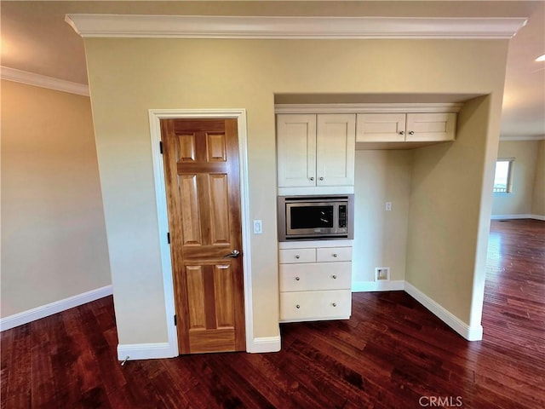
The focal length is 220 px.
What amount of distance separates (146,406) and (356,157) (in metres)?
3.09

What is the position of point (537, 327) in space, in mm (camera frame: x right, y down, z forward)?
(2732, 1267, 2270)

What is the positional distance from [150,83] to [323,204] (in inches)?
71.3

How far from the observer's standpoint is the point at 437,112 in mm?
2174

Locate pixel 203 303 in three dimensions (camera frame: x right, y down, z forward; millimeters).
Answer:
(-626, 895, 1988)

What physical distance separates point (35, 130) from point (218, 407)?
10.9ft

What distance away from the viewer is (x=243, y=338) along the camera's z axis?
2.04 meters

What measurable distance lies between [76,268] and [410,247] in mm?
4281

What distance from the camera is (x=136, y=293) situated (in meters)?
1.94

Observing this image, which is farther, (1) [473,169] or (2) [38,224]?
(2) [38,224]

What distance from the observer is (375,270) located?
2994mm

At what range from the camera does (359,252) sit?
9.68 feet

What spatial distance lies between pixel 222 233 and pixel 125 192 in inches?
33.9

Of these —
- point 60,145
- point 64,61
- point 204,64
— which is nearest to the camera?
point 204,64

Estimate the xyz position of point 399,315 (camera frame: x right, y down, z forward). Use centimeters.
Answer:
(145, 126, 250)

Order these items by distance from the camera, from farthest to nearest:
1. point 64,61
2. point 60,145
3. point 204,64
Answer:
point 60,145 > point 64,61 > point 204,64

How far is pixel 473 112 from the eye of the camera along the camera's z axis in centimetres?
201

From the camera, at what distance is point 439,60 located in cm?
181

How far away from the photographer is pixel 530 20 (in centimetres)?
168

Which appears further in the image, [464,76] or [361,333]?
[361,333]

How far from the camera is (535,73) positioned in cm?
257

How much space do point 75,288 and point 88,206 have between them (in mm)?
1040

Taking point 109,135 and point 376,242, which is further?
point 376,242
